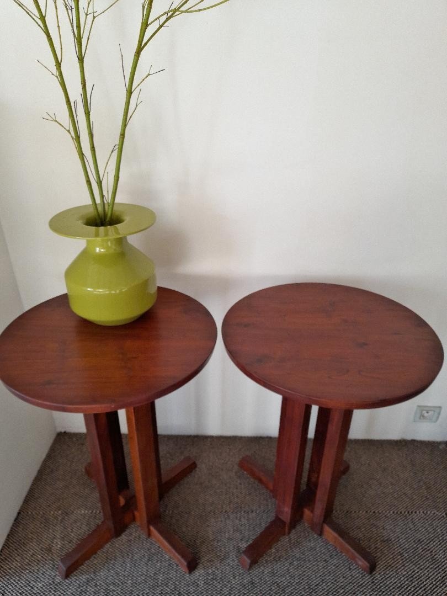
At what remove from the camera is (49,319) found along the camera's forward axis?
1283mm

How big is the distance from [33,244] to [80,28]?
0.73 m

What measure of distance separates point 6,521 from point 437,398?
1709mm

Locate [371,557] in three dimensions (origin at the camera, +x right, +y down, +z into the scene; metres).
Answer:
(0.48, 0.85, 1.45)

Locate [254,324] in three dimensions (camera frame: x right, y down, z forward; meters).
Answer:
(0.09, 0.08, 1.27)

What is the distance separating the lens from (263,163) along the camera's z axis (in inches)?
56.0

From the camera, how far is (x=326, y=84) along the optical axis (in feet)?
4.30

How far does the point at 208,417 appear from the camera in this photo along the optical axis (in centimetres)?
191

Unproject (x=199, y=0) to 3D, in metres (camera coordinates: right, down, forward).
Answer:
(-0.07, -0.82, 1.21)

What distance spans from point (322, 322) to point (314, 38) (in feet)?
2.66

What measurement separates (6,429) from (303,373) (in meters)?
1.11

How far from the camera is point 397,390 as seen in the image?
1.02 meters

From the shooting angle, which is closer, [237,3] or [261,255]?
[237,3]

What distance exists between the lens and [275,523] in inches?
60.3

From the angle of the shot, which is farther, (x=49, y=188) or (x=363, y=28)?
(x=49, y=188)

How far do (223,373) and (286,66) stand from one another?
1121 millimetres

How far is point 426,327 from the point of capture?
125cm

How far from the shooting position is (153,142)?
54.9 inches

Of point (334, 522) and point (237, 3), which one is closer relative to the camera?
point (237, 3)

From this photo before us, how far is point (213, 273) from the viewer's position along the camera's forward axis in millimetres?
1609

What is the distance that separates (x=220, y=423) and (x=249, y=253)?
0.80m
